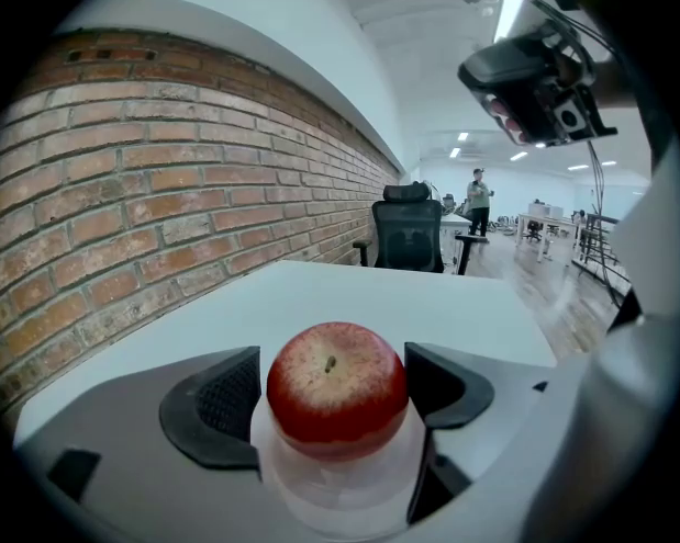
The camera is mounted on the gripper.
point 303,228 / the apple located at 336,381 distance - 61.6 cm.
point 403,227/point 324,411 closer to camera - Point 324,411.
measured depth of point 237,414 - 6.1 cm.
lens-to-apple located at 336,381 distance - 7.4 cm.
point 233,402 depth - 6.1 cm.
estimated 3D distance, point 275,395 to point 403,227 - 120.1 cm.
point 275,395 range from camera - 7.5 cm.
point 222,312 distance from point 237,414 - 24.2 cm.
